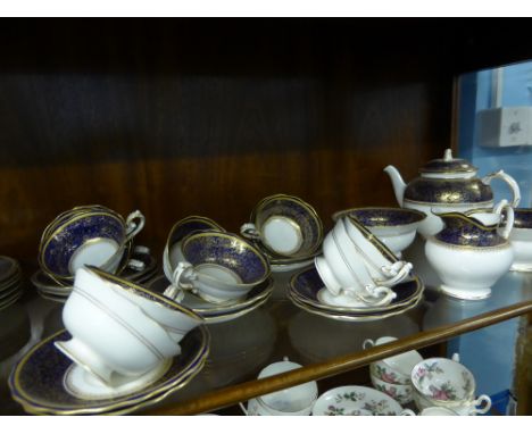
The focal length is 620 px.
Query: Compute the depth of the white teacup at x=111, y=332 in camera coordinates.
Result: It's roughly 466 mm from the lens.
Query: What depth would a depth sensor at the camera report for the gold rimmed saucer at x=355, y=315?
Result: It's 566 mm away.
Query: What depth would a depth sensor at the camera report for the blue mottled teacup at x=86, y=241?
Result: Around 653 mm.
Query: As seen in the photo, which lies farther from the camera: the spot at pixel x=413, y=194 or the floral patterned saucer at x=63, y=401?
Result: The spot at pixel x=413, y=194 is the more distant one.
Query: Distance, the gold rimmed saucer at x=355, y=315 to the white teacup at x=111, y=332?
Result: That's roughly 220 mm.
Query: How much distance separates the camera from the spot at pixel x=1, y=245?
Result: I'd estimate 702 mm.
